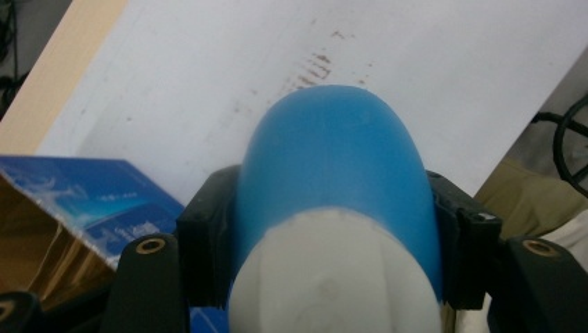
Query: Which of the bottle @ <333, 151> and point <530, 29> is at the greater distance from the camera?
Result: Point <530, 29>
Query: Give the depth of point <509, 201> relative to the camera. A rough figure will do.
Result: 45 centimeters
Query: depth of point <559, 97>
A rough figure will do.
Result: 91 centimeters
